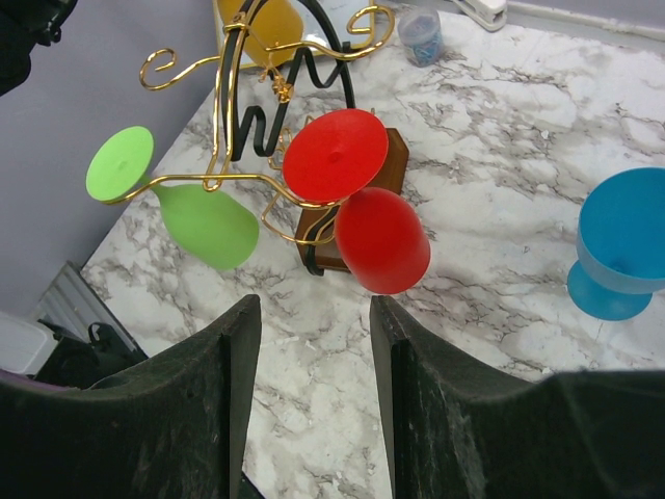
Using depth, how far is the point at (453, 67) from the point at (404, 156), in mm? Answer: It's about 159 millimeters.
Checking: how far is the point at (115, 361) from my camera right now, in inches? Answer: It's roughly 24.1 inches from the lens.
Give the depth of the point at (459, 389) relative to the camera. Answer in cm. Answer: Depth: 6.5 centimeters.
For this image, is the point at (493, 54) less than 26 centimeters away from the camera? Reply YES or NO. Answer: NO
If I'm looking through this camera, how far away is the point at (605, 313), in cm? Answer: Roughly 40.8 centimeters from the viewpoint.
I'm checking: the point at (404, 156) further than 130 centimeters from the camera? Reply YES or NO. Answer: NO
